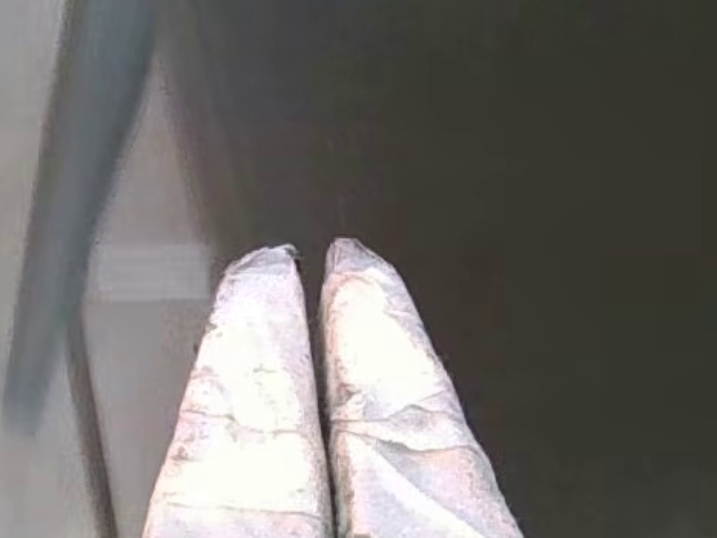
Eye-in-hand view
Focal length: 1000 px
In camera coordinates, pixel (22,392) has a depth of 78.9 centimetres.
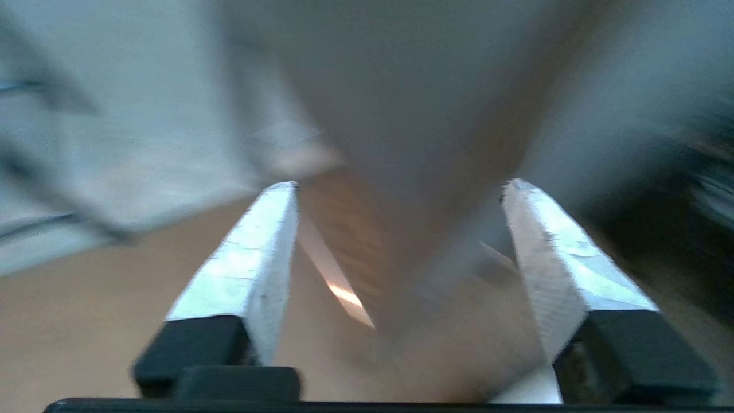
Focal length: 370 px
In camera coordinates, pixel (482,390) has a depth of 71.1 centimetres.
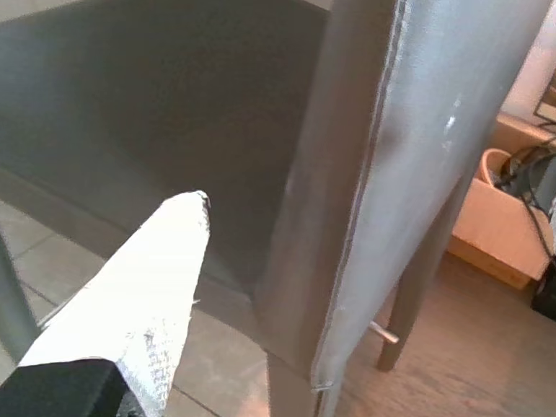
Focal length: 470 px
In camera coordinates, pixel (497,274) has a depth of 94.3 centimetres.
